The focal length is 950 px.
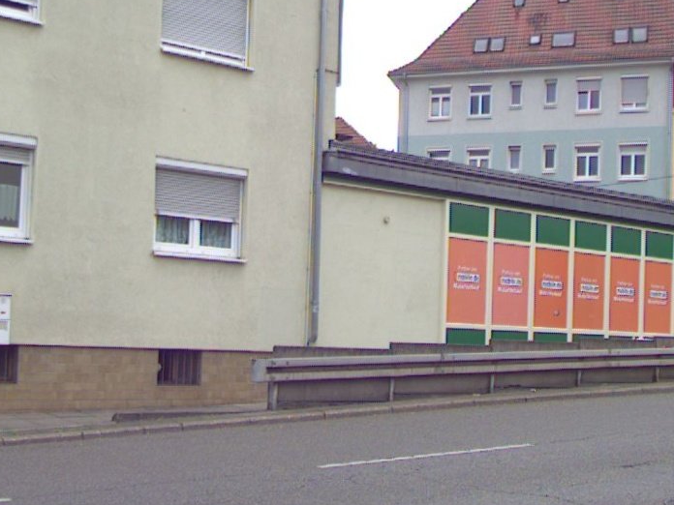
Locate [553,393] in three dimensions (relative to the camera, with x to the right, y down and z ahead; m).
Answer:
(3.40, 2.16, 15.55)

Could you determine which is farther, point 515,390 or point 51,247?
point 515,390

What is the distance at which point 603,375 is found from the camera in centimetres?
1753

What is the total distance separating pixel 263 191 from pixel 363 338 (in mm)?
3110

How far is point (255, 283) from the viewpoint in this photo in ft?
49.4

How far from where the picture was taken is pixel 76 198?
13177 mm

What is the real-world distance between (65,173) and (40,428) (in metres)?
3.98

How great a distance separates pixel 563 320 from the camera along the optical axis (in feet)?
64.7

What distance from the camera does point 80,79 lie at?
13297 mm

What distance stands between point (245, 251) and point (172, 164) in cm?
174

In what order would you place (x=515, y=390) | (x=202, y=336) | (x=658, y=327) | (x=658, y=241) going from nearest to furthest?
1. (x=202, y=336)
2. (x=515, y=390)
3. (x=658, y=327)
4. (x=658, y=241)

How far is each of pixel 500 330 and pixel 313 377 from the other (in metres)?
6.13

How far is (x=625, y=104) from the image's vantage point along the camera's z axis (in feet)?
169

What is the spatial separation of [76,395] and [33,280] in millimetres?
1686

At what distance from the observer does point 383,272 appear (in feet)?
55.2

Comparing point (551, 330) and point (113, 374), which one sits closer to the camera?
point (113, 374)

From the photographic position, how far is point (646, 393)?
1575 cm

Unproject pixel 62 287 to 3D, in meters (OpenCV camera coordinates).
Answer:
(-3.83, 0.47, 12.97)

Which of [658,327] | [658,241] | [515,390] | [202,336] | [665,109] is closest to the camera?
[202,336]

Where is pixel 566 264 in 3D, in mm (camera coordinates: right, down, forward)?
(4547, 245, 19799)

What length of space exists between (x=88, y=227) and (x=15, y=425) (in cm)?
355

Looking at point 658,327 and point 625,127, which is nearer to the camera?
point 658,327

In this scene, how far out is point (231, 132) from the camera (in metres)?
14.9
